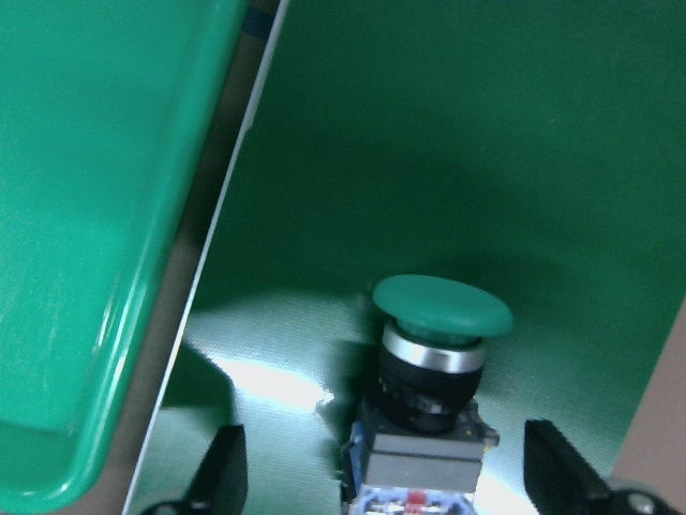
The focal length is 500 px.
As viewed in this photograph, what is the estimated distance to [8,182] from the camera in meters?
0.195

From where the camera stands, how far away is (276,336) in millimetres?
153

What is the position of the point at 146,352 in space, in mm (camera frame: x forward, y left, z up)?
(213, 85, -41)

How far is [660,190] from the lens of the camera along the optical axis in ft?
0.527

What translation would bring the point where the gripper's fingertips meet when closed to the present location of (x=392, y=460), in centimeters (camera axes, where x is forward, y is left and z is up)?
(-2.7, -0.1, 0.3)

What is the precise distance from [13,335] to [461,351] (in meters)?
0.182

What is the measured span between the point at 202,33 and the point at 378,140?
0.270ft

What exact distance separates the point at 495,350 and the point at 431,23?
0.338 ft

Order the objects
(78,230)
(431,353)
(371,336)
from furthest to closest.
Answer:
1. (78,230)
2. (371,336)
3. (431,353)

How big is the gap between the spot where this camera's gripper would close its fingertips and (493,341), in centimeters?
4.8

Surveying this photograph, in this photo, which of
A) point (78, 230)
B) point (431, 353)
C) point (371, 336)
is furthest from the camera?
point (78, 230)

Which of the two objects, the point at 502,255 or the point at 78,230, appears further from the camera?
the point at 78,230

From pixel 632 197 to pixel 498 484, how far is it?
0.343ft

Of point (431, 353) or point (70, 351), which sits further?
point (70, 351)

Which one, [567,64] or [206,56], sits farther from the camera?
[206,56]

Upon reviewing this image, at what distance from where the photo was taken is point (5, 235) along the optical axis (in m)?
0.198

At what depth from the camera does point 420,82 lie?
14.7 cm

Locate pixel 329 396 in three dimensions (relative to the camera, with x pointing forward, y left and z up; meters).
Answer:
(0.158, 0.005, -0.044)

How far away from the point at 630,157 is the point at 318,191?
0.100 meters

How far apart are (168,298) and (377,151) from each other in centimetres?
11.6

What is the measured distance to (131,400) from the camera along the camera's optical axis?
21.6 cm

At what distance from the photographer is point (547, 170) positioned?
156 millimetres

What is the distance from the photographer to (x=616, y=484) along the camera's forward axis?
25.3 cm

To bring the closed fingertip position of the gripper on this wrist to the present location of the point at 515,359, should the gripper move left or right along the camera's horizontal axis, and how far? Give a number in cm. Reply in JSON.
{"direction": "right", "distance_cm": 4.4}

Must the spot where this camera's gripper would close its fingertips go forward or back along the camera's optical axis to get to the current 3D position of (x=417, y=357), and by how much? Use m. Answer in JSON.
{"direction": "back", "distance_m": 0.023}

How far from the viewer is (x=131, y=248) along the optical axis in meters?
0.197

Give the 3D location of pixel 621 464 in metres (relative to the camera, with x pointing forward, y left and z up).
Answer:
(0.252, -0.140, -0.105)
